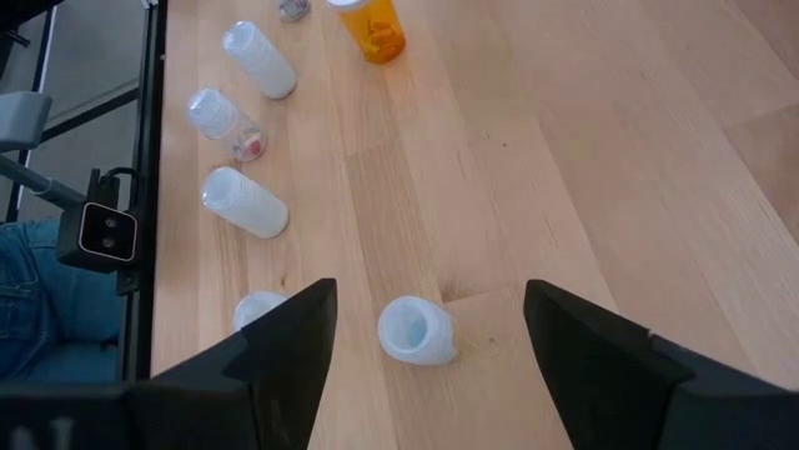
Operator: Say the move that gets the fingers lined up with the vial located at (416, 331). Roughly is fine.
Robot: left by 2 mm, down by 63 mm
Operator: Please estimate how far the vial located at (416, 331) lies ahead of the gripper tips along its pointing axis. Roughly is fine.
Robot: 73 mm
